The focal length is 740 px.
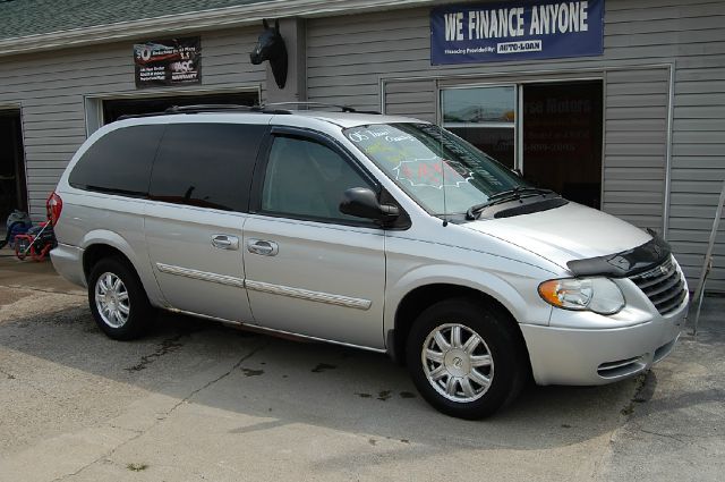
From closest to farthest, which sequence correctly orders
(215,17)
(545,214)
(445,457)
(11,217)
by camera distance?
(445,457)
(545,214)
(215,17)
(11,217)

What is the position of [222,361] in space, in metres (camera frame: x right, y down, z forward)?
(-1.08, 0.93, 5.71)

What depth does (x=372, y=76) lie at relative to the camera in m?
8.97

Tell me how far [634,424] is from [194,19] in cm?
768

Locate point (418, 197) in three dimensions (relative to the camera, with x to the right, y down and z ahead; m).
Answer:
(0.36, -0.27, 4.69)

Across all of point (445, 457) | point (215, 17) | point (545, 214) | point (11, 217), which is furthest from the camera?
point (11, 217)

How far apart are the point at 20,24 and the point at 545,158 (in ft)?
29.3

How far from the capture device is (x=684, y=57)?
24.0 ft

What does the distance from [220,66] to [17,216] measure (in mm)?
4418

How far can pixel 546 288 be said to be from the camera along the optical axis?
13.5ft

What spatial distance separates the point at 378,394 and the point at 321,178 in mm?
1503

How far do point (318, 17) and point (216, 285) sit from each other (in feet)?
15.9

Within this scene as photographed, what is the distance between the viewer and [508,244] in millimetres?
4270

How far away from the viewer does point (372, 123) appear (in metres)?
5.31

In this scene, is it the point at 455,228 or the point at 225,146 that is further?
the point at 225,146

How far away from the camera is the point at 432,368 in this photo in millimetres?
4555

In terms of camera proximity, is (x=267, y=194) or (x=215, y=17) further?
(x=215, y=17)

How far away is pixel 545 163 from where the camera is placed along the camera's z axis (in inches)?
394

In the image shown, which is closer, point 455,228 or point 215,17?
point 455,228

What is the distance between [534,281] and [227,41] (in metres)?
7.08

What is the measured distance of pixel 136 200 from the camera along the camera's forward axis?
19.4ft

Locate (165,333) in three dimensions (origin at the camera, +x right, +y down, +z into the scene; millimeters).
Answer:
(-1712, 809, 6441)

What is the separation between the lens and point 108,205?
6.07 meters
